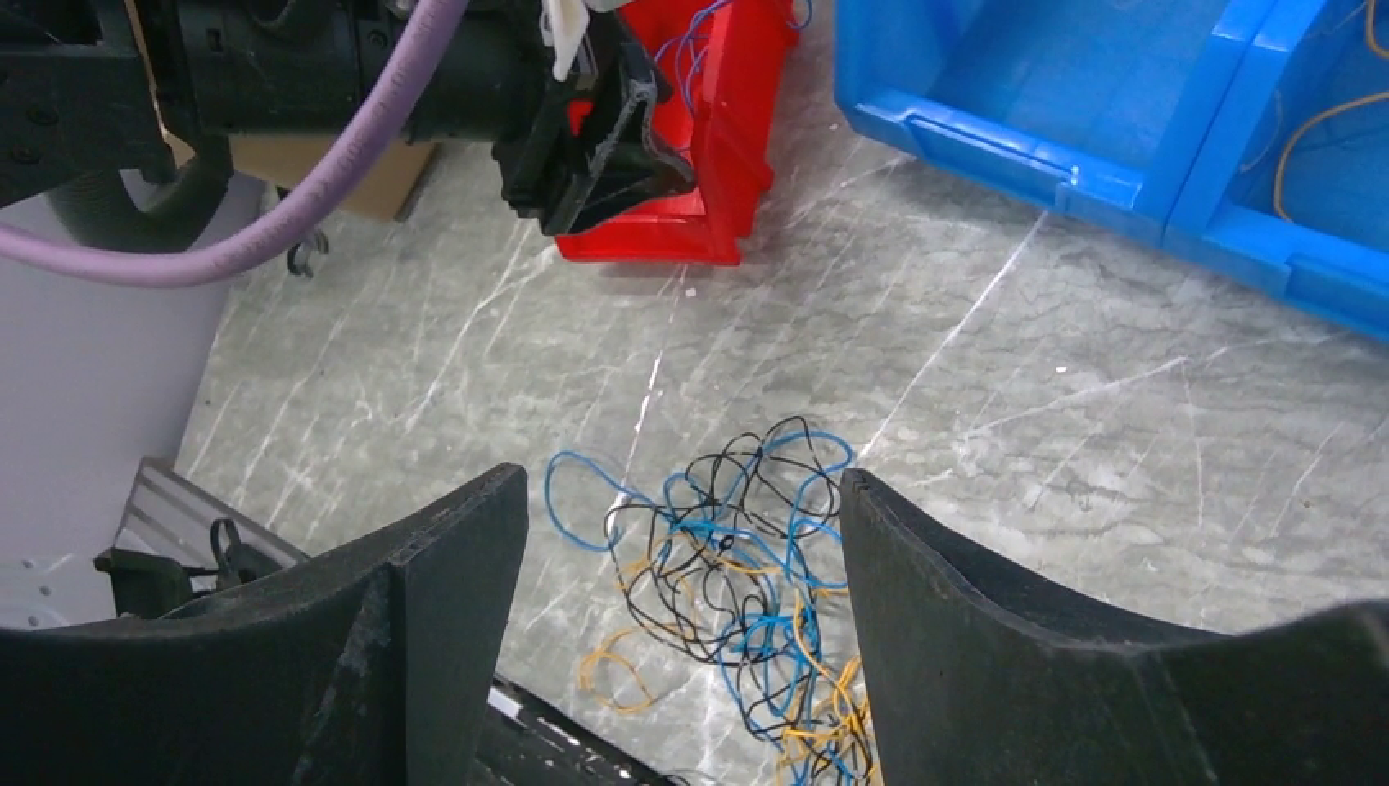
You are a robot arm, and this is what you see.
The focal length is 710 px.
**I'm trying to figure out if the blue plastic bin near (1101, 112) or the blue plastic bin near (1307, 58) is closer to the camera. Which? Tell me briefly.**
The blue plastic bin near (1307, 58) is closer to the camera.

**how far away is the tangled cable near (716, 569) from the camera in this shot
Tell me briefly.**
The tangled cable near (716, 569) sits about 37.8 centimetres away.

